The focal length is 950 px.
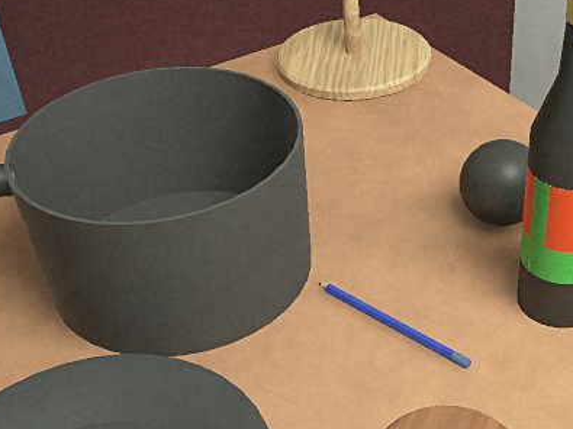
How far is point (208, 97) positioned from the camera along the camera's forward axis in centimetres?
75.3

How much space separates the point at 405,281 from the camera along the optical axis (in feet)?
2.277

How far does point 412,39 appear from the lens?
3.195ft

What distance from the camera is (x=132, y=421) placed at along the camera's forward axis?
23.82 inches

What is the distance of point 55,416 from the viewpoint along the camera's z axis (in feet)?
1.998

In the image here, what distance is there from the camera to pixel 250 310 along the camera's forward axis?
0.652 meters

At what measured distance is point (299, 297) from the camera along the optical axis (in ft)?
2.267

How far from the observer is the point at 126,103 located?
75.3 cm
